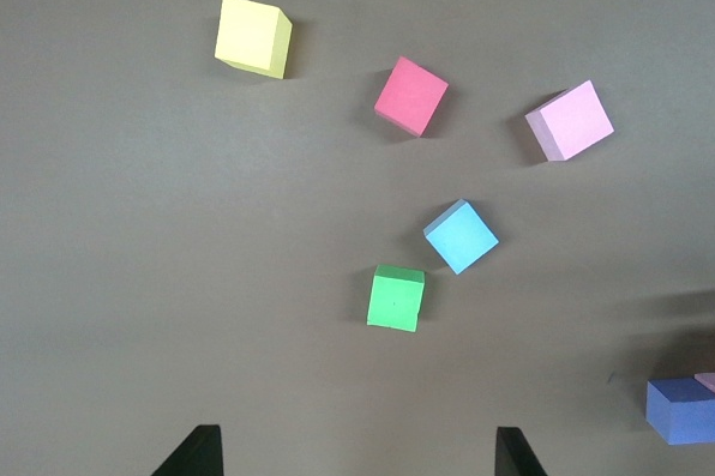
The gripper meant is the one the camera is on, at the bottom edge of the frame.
The pink block at (x=412, y=94) is on the left or the right of the end effector? right
Given the gripper's current pointing direction, how far ahead of the fingertips is the light blue block at (x=460, y=236) (centimeters)? 37.5 cm
distance camera the green cube
Measure in centimeters. 54.5 cm
